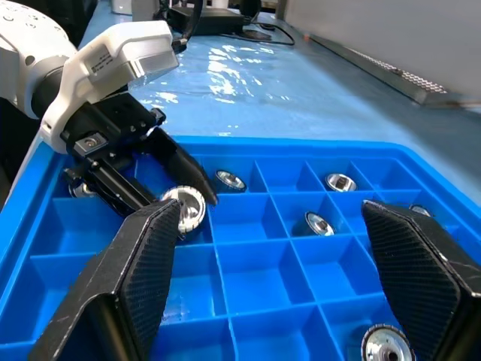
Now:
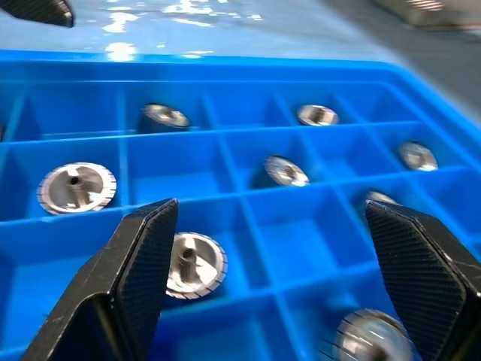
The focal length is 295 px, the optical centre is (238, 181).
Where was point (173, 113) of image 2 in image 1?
[234, 178]
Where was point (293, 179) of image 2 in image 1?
[325, 230]
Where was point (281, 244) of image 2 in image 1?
[316, 279]
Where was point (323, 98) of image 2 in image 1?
[344, 168]
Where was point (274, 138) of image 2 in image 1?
[309, 199]
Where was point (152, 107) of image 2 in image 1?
[220, 173]
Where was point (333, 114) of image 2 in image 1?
[351, 182]
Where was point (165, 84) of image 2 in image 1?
[230, 157]
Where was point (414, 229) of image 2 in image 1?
on the gripper
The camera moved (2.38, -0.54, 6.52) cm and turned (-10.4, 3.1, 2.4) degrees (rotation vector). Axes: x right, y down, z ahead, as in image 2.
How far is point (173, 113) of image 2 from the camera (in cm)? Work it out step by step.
Same point in image 1: (234, 178)
Lens distortion: small
With the camera's turn undone = (234, 178) rotated by (10.4, -3.1, -2.4) degrees = (216, 124)
Parallax in x = 216 − 173 = 43 px
Pixels from centre = 216 − 238 = -22 px
Depth = (focal length × move right − pixels from centre × move ahead) ÷ parallax = (295 × 2.38 − (-22) × 6.52) ÷ 43 = (702.1 − (-143.44)) ÷ 43 = 845.54 ÷ 43 = 19.7 cm
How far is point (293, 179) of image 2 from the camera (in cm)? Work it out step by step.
Same point in image 1: (325, 230)
Lens distortion: small
With the camera's turn undone = (325, 230) rotated by (10.4, -3.1, -2.4) degrees = (308, 172)
Parallax in x = 308 − 293 = 15 px
Pixels from centre = 308 − 238 = 70 px
Depth = (focal length × move right − pixels from centre × move ahead) ÷ parallax = (295 × 2.38 − 70 × 6.52) ÷ 15 = (702.1 − 456.4) ÷ 15 = 245.7 ÷ 15 = 16.4 cm
